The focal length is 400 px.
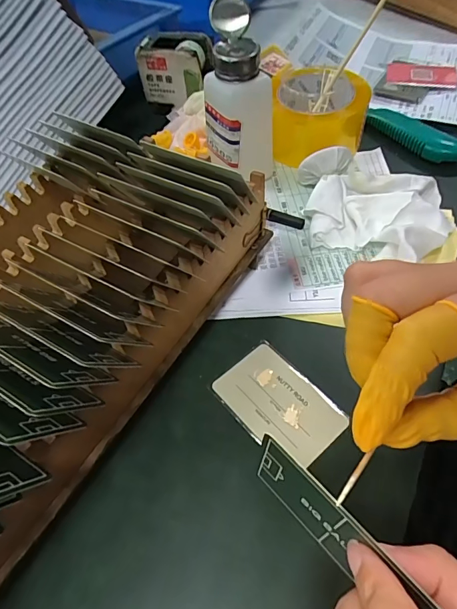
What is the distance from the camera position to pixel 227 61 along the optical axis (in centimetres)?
33.0

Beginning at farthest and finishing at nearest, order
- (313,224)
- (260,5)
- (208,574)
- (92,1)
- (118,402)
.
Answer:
(260,5)
(92,1)
(313,224)
(118,402)
(208,574)

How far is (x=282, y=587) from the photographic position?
0.221 m

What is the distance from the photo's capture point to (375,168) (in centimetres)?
42.9

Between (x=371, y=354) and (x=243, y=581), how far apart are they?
6.05 inches

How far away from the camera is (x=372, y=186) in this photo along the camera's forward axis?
38.9 centimetres

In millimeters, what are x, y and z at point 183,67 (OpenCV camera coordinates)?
(-50, -264, 449)

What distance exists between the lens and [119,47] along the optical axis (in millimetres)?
451

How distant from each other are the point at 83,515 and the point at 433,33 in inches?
28.18

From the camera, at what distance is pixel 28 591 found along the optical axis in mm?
226

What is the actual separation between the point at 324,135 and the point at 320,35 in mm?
212

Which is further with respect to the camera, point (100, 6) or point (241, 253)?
point (100, 6)

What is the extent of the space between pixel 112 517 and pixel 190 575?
0.187 feet

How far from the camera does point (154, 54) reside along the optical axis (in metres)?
0.455

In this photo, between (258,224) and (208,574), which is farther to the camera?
(258,224)

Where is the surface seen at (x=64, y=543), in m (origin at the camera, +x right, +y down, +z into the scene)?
(-0.097, 0.141, 0.239)

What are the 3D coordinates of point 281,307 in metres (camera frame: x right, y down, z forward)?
(0.043, 0.002, 0.328)

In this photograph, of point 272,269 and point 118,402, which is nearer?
point 118,402

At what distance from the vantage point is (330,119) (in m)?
0.394

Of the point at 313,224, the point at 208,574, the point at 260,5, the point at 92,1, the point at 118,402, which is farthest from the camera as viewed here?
the point at 260,5

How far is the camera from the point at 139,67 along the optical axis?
1.526ft

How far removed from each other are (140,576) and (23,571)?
0.068 m

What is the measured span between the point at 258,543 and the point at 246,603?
29mm
